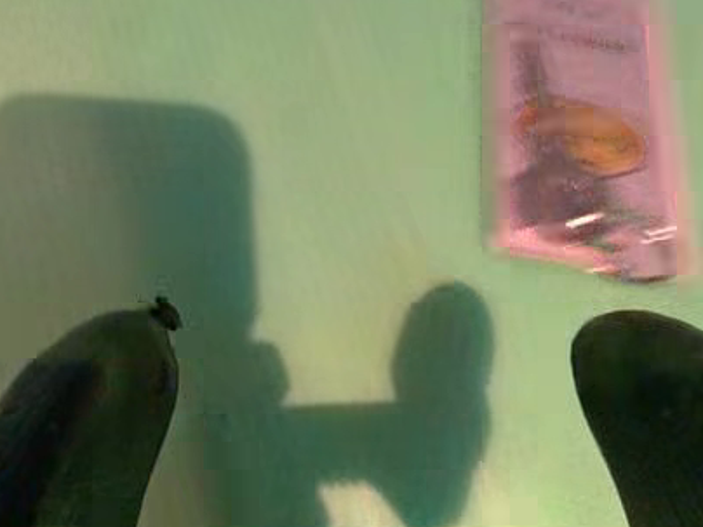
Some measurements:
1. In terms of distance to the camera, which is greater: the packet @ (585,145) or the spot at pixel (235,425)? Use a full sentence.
Between the packet @ (585,145) and the spot at pixel (235,425), the greater distance from the camera belongs to the packet @ (585,145).
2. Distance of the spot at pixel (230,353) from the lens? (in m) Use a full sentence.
Measured from the camera, the spot at pixel (230,353) is 0.132 m away.
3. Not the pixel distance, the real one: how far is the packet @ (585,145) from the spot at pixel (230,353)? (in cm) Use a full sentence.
The spot at pixel (230,353) lies at a distance from the packet @ (585,145) of about 9.8 cm.
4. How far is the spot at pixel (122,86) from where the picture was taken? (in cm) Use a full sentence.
The distance from the camera to the spot at pixel (122,86) is 14.3 cm.
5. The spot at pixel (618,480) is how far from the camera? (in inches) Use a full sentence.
From the lens, the spot at pixel (618,480) is about 3.6 in away.
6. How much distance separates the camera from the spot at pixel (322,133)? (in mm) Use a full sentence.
The range from the camera to the spot at pixel (322,133) is 152 mm.
